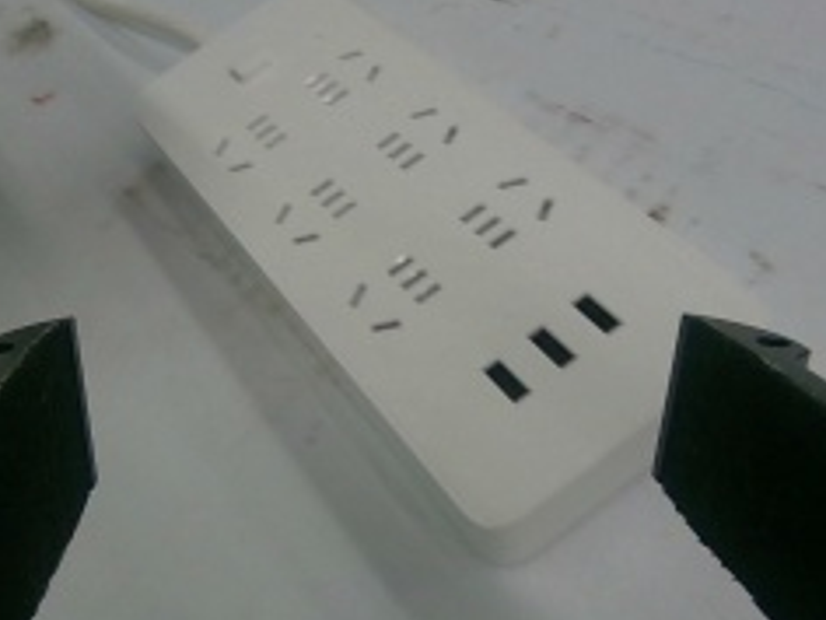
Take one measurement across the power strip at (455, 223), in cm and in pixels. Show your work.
True size ≈ 8.5 cm
Edge pixels: (319, 339), (546, 147)
Size in the image = √((546 − 319)² + (339 − 147)²) = 297 px
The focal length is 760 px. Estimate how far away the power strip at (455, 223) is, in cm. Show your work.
Distance = focal length × true size / size in the image = 760 × 8.5 / 297 = 21.8 cm
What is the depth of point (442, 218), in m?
0.21
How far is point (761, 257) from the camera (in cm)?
21.2
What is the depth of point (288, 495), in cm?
22.1
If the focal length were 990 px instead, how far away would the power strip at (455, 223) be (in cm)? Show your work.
Distance = focal length × true size / size in the image = 990 × 8.5 / 297 = 28.3 cm
